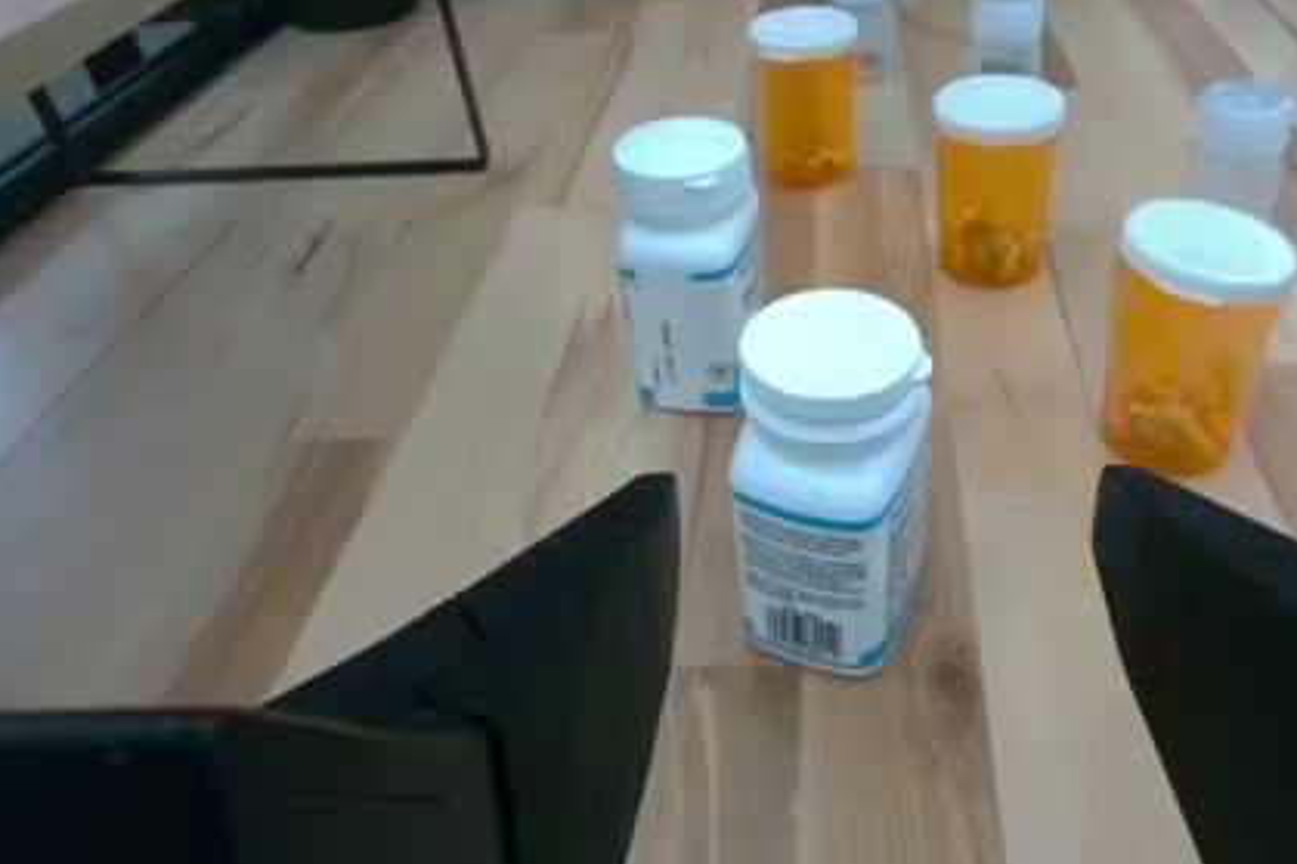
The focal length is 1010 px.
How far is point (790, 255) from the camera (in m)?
0.398
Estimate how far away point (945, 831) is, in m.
0.212
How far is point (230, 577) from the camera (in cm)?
27.7
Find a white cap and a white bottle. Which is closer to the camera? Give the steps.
White cap: pixel (1199, 249), depth: about 26.0 cm
White bottle: pixel (828, 472), depth: about 21.0 cm
Comparison: 21.0 < 26.0
Answer: white bottle
